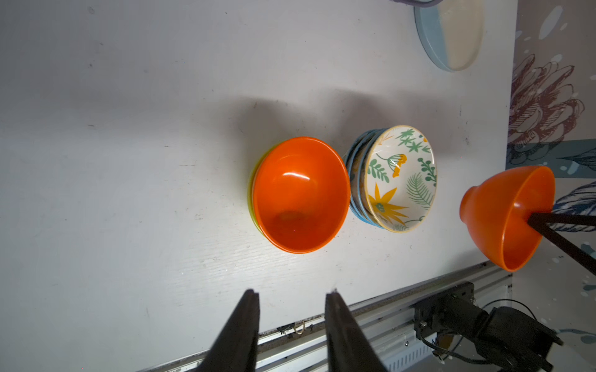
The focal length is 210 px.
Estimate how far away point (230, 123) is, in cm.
24.9
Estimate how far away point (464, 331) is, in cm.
39.8
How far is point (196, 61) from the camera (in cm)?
23.1
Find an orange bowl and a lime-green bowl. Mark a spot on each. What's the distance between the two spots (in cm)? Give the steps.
Orange bowl: at (300, 193), depth ≈ 26.3 cm
Lime-green bowl: at (250, 193), depth ≈ 20.4 cm
Offset in the image plane ≈ 4.9 cm
Depth offset = 26.3 - 20.4 = 5.9 cm
Distance = sqrt(offset in the image plane^2 + depth offset^2) = sqrt(4.9^2 + 5.9^2) = 7.7 cm
